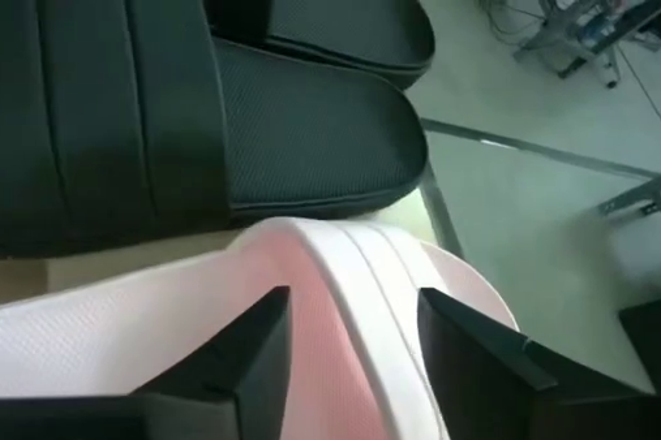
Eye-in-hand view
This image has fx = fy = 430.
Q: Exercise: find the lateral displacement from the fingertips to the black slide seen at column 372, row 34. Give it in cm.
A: 1.8 centimetres to the right
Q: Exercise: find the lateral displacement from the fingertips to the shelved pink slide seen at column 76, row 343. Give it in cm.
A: 8.0 centimetres to the left
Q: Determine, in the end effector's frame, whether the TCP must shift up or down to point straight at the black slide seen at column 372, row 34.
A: up
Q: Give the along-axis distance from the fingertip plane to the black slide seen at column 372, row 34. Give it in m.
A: 0.192 metres
